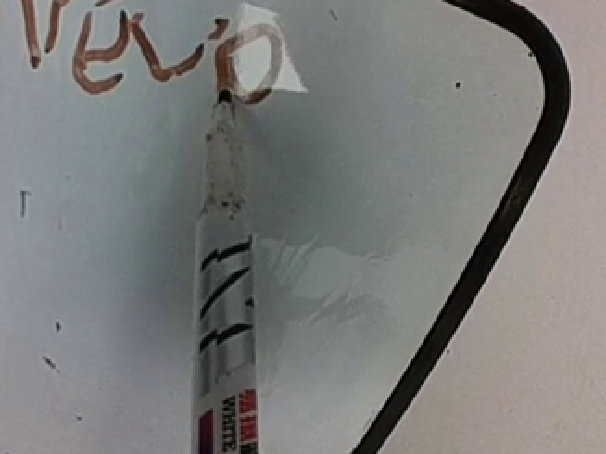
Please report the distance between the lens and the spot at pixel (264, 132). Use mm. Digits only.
135

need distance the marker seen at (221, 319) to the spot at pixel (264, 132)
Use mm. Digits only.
49

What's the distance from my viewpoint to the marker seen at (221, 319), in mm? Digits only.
102

